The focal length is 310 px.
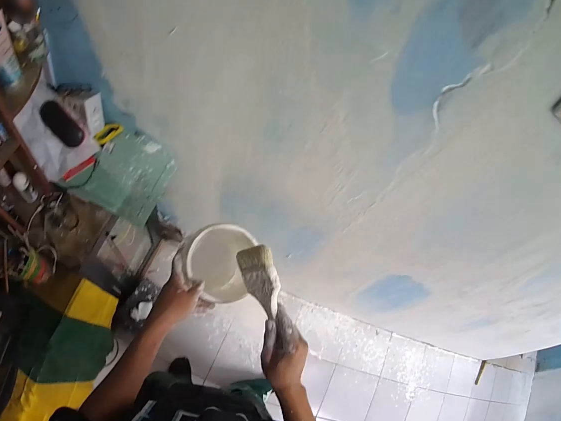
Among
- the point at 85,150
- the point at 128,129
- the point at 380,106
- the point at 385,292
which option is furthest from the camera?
the point at 385,292

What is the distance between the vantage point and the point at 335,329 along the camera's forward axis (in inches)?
58.58

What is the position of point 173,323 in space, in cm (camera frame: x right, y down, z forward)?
(-15.4, 16.9, 41.6)

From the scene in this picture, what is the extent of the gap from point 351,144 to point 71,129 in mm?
679

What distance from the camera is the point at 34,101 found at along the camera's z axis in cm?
58.8

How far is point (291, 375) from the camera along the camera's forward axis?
1.368 ft

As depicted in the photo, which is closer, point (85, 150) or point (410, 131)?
point (410, 131)

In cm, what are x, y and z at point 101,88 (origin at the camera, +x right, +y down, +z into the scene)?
(-44.6, -31.5, 64.2)

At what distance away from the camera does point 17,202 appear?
57.3 centimetres

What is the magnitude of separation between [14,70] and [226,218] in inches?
30.73

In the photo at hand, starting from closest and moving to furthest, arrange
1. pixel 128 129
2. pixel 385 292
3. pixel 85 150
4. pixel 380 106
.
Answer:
pixel 380 106 → pixel 85 150 → pixel 128 129 → pixel 385 292

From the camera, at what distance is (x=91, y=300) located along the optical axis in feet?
2.290

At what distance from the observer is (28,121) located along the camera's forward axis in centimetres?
58.2

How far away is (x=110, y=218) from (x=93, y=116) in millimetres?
273

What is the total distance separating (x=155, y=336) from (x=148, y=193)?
17.45 inches

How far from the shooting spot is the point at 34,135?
598 mm

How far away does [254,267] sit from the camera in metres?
0.449

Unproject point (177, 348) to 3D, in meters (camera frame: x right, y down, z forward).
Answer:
(-0.439, 0.622, 1.218)

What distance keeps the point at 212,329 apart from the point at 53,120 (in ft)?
3.587

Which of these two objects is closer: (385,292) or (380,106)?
(380,106)

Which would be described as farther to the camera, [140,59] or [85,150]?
[85,150]

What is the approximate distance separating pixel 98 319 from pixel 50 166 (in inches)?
19.05

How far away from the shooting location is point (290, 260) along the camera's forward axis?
116.6 centimetres
